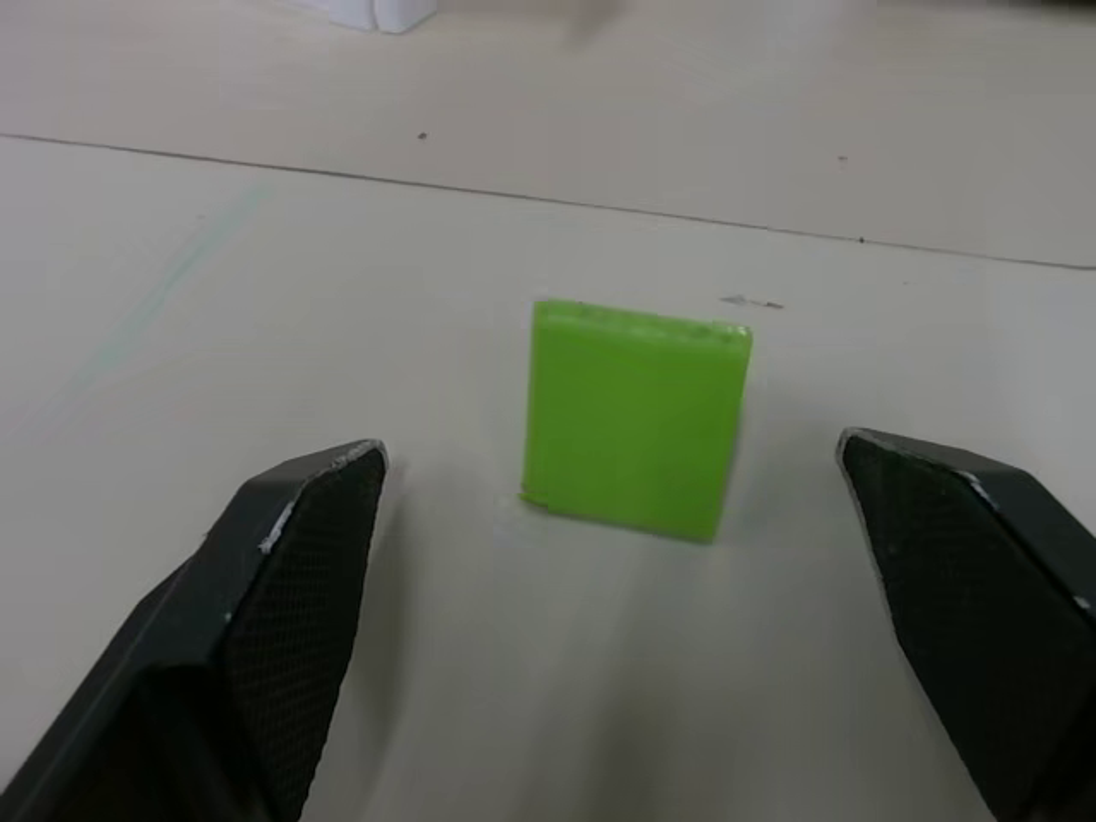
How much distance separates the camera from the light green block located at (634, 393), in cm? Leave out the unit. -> 9.3
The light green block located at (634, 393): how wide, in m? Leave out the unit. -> 0.029
